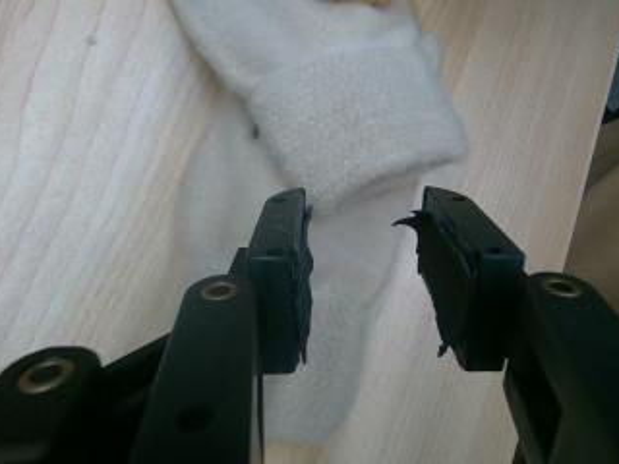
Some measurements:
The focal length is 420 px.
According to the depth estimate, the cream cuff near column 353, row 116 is 15.9 centimetres from the camera.
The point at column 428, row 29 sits 20.4 centimetres from the camera.
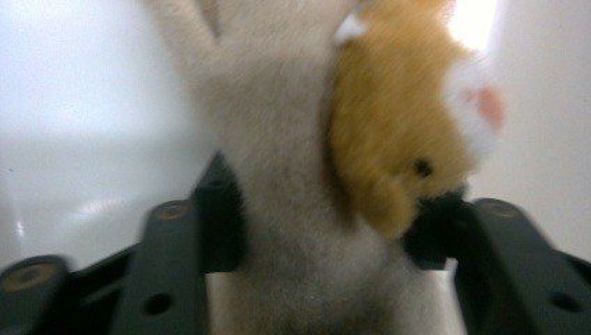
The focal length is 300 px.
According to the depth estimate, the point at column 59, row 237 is 9.8 centimetres from the camera.
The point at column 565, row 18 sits 15.2 centimetres from the camera.
